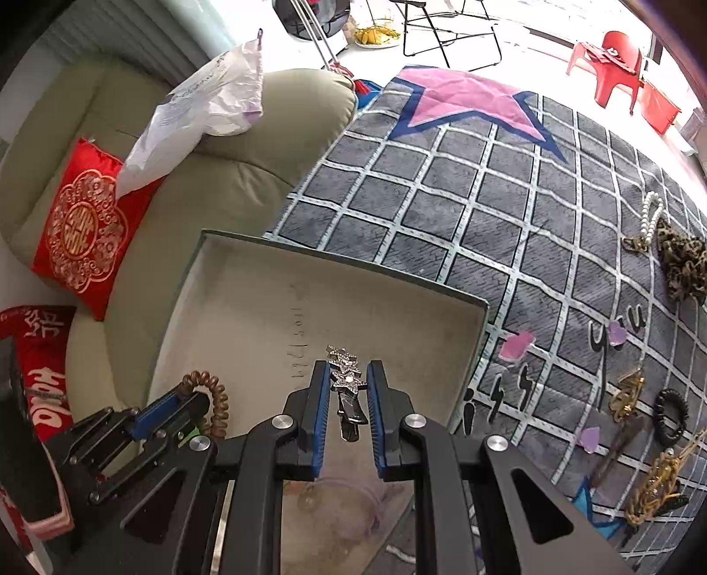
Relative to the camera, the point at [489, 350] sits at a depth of 14.2 centimetres.
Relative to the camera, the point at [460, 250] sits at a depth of 16.3 centimetres.
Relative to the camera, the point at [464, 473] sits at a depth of 6.3 centimetres.
